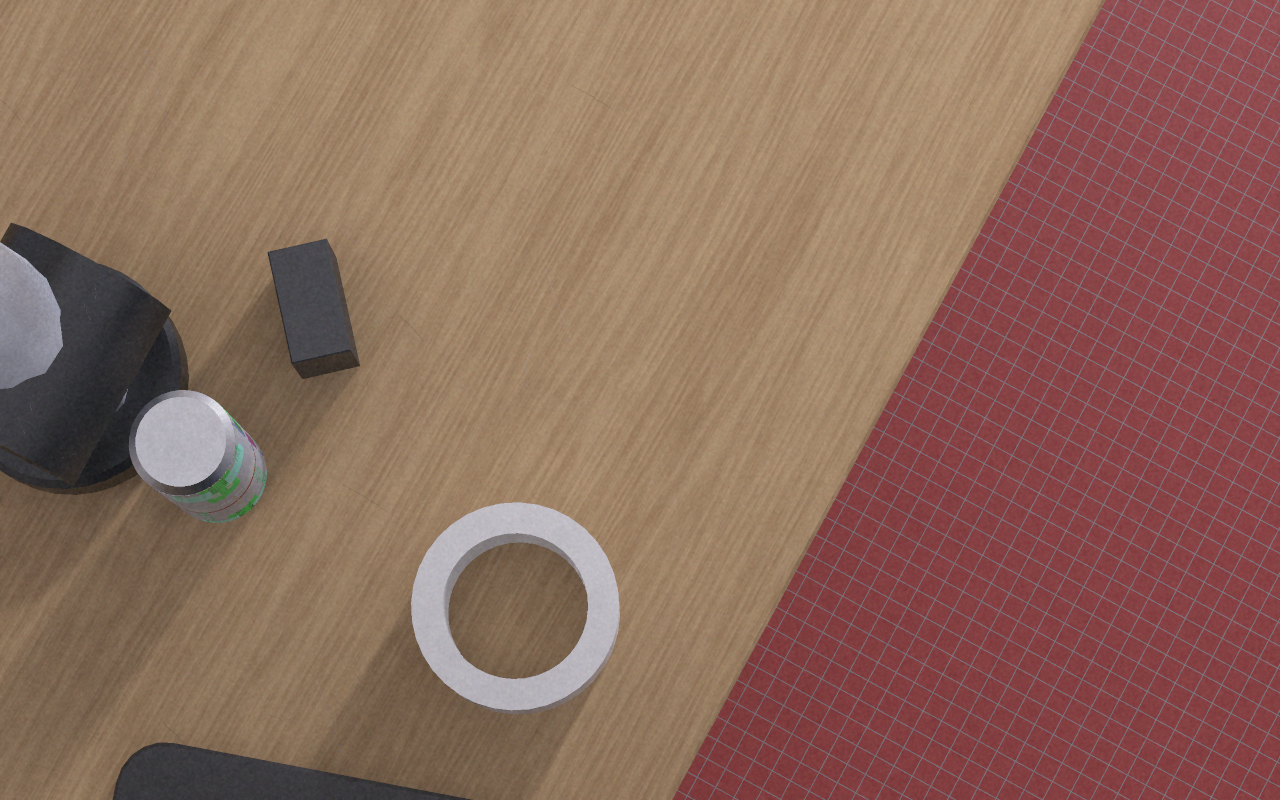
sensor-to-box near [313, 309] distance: 1.6 metres.
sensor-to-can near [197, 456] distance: 1.5 metres.
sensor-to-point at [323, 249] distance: 1.6 metres.
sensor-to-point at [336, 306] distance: 1.6 metres.
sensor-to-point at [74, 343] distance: 1.5 metres.
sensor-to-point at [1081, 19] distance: 1.7 metres.
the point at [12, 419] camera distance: 1.5 metres.
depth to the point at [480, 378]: 1.6 metres.
